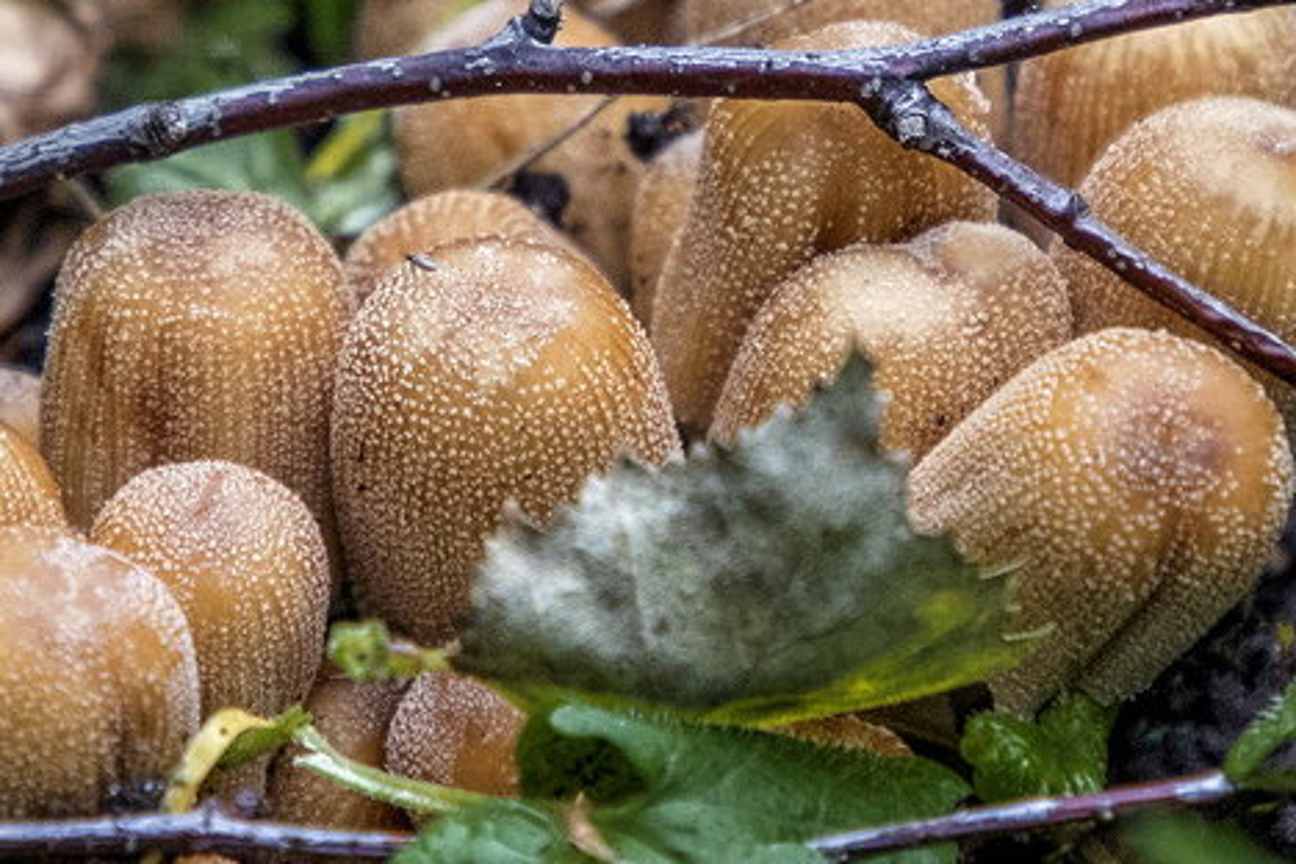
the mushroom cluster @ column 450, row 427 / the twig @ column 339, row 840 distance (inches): 1.0
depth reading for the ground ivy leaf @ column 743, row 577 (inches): 9.8
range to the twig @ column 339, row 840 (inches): 9.8
